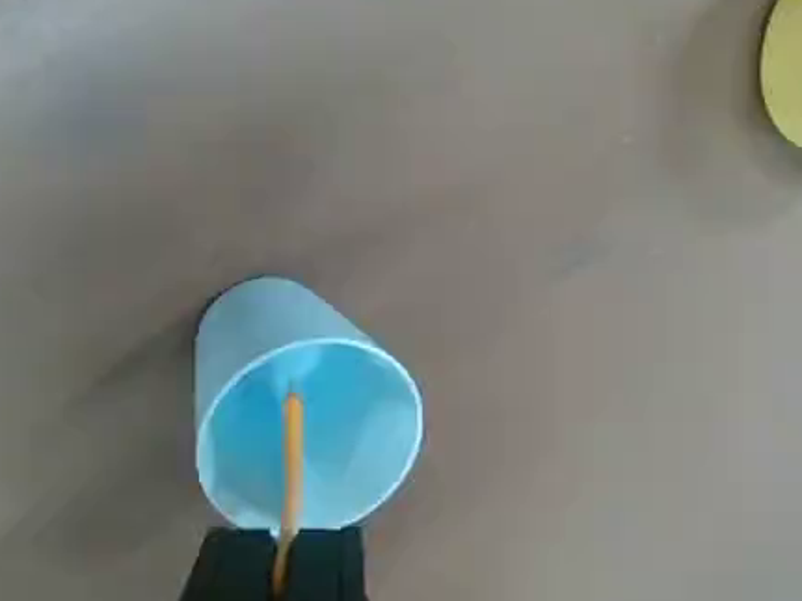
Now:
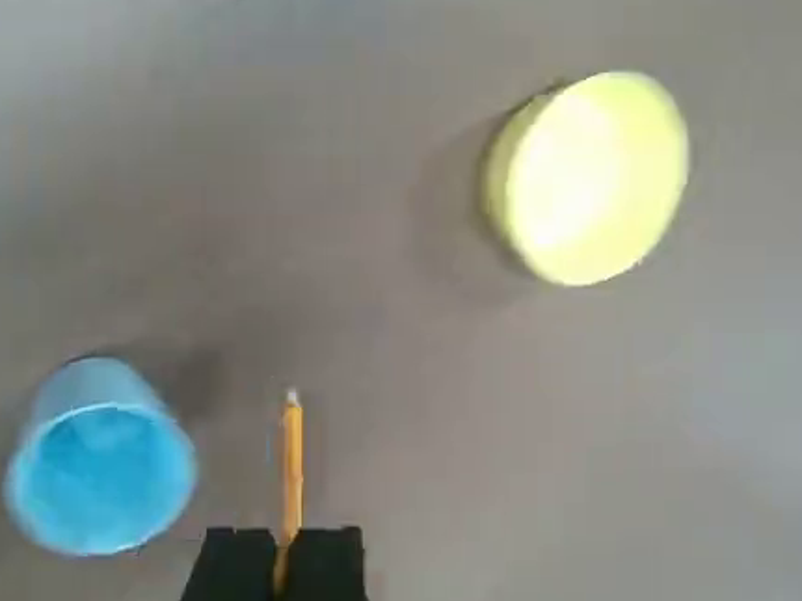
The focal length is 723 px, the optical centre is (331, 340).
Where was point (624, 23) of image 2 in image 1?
out of view
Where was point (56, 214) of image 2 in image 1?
[231, 78]
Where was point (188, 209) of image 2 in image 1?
[395, 76]
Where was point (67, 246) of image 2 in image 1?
[243, 123]
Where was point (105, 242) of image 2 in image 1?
[289, 119]
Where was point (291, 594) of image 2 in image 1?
on the gripper
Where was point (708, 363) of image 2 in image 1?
out of view
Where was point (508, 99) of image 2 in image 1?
out of view
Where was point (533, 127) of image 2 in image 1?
out of view
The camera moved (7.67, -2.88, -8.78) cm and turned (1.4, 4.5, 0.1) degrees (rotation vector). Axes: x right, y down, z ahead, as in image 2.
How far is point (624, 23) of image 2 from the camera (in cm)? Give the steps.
Match in image 1: out of view, so can't triangulate
Depth ≈ 43.0 cm
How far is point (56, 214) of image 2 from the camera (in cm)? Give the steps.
Match in image 1: (231, 78)
Lens distortion: small
Corrected for the turn = (231, 78) rotated by (-1.4, -4.5, -0.1) degrees = (173, 95)
Shift in y = 95 − 214 = -119 px
Pixels from centre = 95 − 340 = -245 px
Depth = (focal length × move down − pixels from centre × move ahead) ÷ shift = (723 × (-2.88) − (-245) × (-8.78)) ÷ (-119) = (-2082.24 − 2151.1) ÷ (-119) = -4233.34 ÷ (-119) = 35.6 cm
